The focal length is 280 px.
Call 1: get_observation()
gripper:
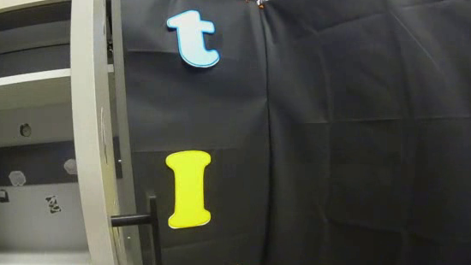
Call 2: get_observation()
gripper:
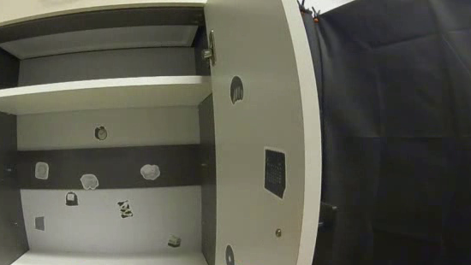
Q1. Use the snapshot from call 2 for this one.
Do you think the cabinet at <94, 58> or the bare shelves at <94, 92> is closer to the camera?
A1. The bare shelves.

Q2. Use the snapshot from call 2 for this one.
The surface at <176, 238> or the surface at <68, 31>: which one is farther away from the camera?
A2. The surface at <176, 238>.

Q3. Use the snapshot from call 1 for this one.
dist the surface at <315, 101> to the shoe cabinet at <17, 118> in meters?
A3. 0.994 meters.

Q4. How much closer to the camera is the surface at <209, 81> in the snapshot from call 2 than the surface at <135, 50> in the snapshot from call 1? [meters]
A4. 0.394 meters.

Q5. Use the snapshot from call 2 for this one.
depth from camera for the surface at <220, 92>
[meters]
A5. 0.408 meters.

